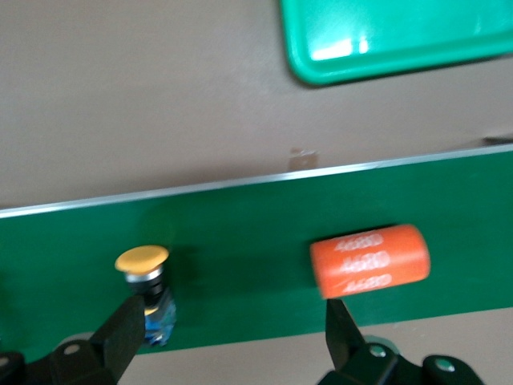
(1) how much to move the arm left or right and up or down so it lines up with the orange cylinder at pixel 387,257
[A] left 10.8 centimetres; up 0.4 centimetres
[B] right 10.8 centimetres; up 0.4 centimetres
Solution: [B] right 10.8 centimetres; up 0.4 centimetres
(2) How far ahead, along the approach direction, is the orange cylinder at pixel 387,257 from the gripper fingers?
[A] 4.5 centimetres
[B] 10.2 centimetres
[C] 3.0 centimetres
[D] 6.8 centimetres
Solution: [D] 6.8 centimetres
